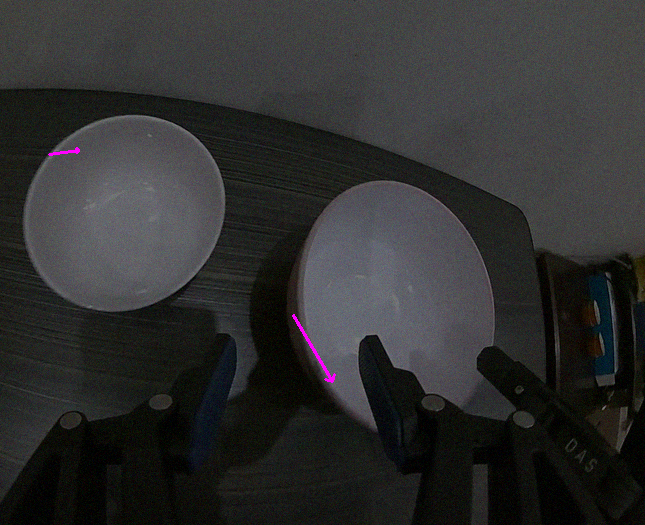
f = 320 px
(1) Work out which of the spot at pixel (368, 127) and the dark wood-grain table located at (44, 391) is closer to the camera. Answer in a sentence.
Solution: Between the spot at pixel (368, 127) and the dark wood-grain table located at (44, 391), the one that comes first in depth is the dark wood-grain table located at (44, 391).
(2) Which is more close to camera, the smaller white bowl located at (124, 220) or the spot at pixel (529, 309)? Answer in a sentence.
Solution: For the smaller white bowl located at (124, 220) versus the spot at pixel (529, 309), closer to the camera is the smaller white bowl located at (124, 220).
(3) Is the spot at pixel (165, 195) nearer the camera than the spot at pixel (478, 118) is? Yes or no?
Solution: yes
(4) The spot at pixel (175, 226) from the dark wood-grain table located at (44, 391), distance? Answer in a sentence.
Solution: The straight-line distance between the spot at pixel (175, 226) and the dark wood-grain table located at (44, 391) is 14.0 centimeters.
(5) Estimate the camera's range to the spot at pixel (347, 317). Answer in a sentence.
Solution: Seen from the camera, the spot at pixel (347, 317) lies at a depth of 21.2 centimeters.
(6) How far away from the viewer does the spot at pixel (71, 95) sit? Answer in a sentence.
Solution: The camera sees the spot at pixel (71, 95) at a depth of 18.0 centimeters.
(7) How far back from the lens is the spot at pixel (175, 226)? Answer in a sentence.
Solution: The camera sees the spot at pixel (175, 226) at a depth of 18.4 centimeters.
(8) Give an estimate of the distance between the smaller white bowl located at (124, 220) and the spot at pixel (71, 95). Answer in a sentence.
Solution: As the crow flies, the smaller white bowl located at (124, 220) to the spot at pixel (71, 95) is 14.5 centimeters.
